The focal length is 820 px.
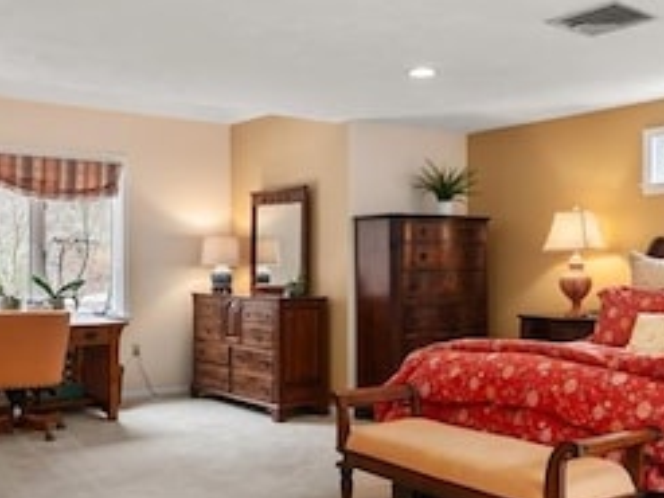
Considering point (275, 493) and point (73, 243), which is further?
point (73, 243)

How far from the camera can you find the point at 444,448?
3094mm

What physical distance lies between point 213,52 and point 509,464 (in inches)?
105

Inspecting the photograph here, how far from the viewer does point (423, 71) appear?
4.74 metres

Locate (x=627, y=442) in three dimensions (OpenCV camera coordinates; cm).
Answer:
(100, 66, 276)

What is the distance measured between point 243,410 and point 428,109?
2671 millimetres

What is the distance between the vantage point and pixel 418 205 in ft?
21.8

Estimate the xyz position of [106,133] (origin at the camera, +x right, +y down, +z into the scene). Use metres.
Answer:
(-1.83, -0.93, 6.69)

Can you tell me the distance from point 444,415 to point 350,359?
2.58m

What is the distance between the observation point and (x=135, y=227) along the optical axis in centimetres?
685

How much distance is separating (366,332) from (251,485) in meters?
2.13

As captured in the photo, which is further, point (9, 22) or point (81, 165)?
point (81, 165)

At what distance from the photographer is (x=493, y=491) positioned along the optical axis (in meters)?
2.85

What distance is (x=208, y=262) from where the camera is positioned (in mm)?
6922

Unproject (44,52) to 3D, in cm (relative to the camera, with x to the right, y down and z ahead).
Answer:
(-154, -105, 444)

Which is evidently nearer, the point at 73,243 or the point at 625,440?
the point at 625,440

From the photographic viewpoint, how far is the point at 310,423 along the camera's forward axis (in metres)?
5.89

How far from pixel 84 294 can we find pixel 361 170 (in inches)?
97.2

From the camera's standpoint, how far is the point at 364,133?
630 centimetres

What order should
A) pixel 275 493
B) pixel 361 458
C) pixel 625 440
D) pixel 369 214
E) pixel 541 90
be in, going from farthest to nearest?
pixel 369 214
pixel 541 90
pixel 275 493
pixel 361 458
pixel 625 440

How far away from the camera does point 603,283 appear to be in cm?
579

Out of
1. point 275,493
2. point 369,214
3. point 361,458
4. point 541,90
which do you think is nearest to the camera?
point 361,458

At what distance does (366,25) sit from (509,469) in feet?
7.01
